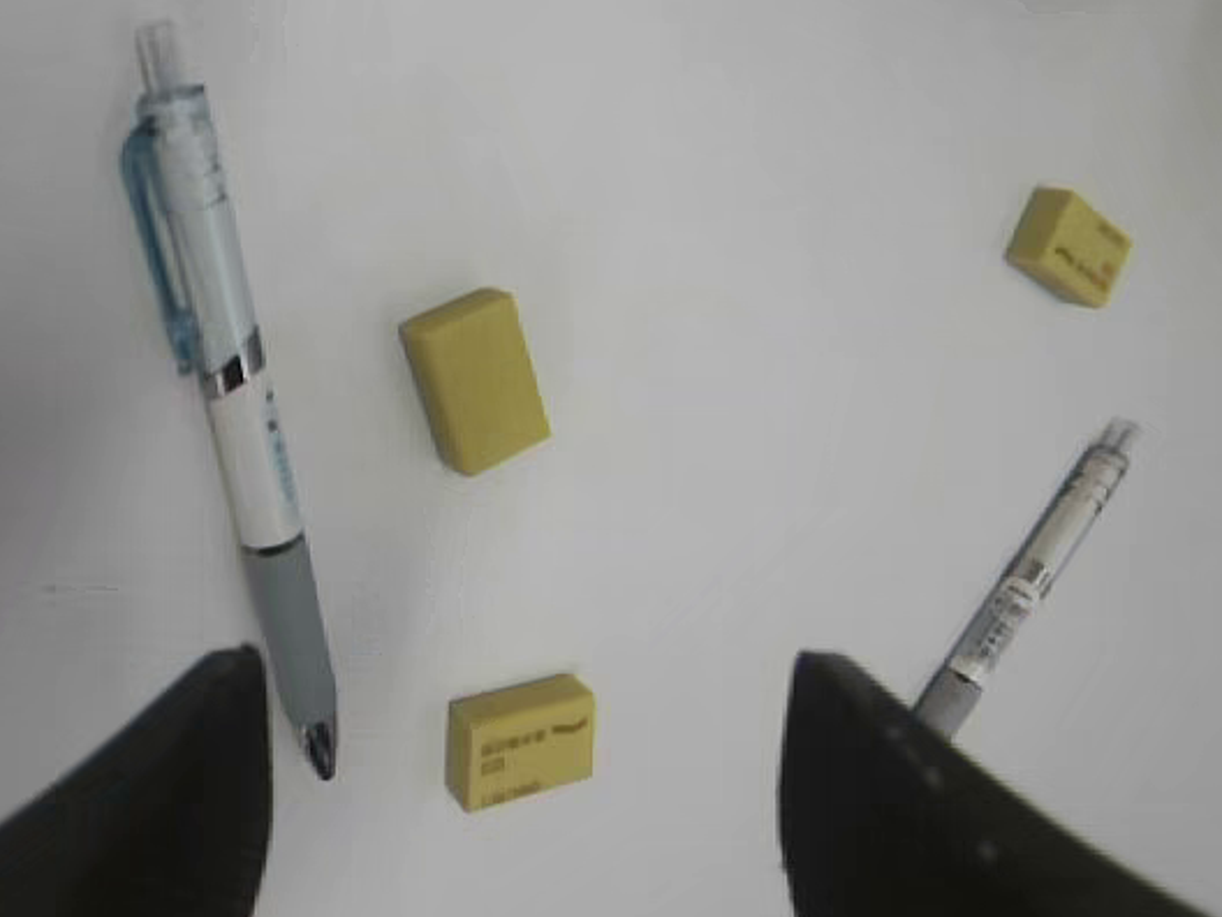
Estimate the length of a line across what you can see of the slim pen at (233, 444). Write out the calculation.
Physical size ≈ 13.8 cm
Edges: (141, 28), (301, 747)
Apparent size = √((301 - 141)² + (747 - 28)²) = 737 px
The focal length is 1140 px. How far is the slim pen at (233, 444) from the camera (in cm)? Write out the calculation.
Distance from the camera = focal length × physical size / apparent size = 1140 × 13.8 / 737 = 21.3 cm
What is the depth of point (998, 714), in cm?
35.4
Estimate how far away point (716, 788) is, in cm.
30.1
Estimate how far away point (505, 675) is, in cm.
25.7
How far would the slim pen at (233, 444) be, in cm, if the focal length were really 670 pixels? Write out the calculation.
Distance from the camera = focal length × physical size / apparent size = 670 × 13.8 / 737 = 12.5 cm
